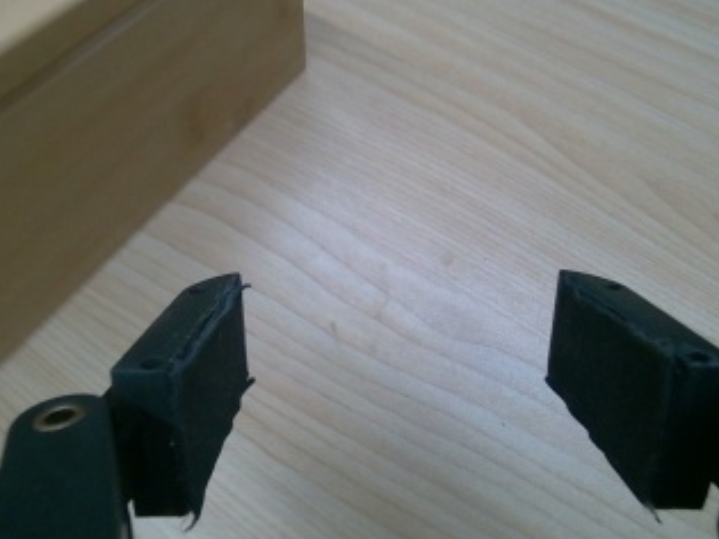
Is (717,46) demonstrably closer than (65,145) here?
No

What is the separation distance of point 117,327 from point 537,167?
0.599 feet

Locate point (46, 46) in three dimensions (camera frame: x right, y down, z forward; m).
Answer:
(-0.079, -0.056, 0.123)

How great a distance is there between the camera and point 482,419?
16.9 centimetres

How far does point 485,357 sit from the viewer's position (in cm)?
17.9

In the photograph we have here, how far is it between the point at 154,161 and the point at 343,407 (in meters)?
0.112

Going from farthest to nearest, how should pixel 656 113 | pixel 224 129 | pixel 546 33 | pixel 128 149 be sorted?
pixel 546 33, pixel 656 113, pixel 224 129, pixel 128 149

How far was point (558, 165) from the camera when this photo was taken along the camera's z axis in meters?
0.220

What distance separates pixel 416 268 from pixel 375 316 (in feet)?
0.085

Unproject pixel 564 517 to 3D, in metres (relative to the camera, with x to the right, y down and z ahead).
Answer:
(0.065, 0.079, 0.156)

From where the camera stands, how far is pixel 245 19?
182mm

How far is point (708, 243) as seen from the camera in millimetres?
206

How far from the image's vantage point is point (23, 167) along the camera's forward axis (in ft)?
0.445

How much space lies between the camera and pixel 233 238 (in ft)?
0.637

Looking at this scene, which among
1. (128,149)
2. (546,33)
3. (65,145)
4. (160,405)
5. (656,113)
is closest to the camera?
(160,405)

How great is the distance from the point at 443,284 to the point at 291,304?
0.192 ft

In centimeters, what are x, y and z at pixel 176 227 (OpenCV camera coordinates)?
(-7.2, -1.7, 19.5)

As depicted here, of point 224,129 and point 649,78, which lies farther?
point 649,78

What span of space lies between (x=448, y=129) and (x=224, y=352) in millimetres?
174

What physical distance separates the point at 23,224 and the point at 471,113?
184 mm

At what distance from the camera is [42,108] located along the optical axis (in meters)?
0.131

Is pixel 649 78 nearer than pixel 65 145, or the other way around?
pixel 65 145

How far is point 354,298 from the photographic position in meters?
0.186
